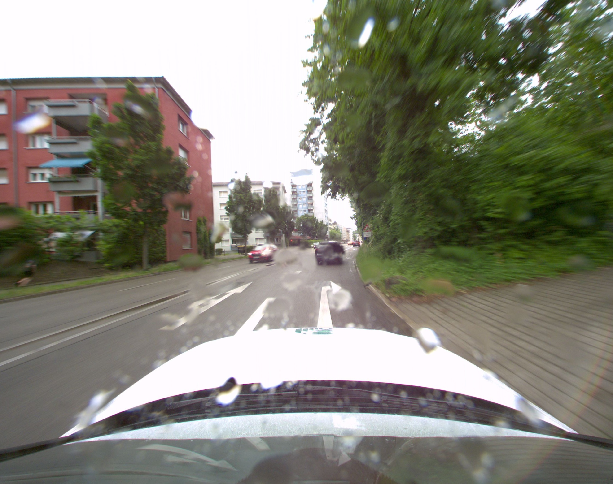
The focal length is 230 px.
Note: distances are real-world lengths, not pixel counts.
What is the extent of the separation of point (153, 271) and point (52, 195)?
12.7 meters

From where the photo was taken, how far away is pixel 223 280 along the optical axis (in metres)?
9.48

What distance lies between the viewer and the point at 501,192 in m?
5.51

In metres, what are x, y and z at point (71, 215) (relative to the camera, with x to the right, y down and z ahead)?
(-17.58, -1.83, 16.82)

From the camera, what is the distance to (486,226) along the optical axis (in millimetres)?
6613

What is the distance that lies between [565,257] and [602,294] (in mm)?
1979

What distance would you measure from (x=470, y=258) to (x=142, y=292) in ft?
33.3

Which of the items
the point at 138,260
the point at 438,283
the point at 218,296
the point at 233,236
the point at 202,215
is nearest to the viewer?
the point at 438,283

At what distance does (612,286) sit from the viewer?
159 inches

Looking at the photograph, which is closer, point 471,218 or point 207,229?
point 471,218

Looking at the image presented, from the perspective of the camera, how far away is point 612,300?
3533mm

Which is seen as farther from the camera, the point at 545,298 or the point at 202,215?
the point at 202,215

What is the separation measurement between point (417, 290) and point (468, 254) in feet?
5.91

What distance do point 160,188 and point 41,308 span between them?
368 inches

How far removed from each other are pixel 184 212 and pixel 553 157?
2553 cm

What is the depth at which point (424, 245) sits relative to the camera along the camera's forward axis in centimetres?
723

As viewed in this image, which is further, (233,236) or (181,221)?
(233,236)

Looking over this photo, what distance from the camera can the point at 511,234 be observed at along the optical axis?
6.45 metres

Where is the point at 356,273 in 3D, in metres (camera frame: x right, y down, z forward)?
(2.13, 1.48, 10.61)

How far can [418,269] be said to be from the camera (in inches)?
267

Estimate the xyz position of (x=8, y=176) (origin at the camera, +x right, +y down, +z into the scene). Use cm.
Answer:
(-2454, -511, 1860)

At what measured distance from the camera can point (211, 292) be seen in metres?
7.38

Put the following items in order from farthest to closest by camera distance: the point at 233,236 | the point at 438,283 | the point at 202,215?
the point at 233,236, the point at 202,215, the point at 438,283
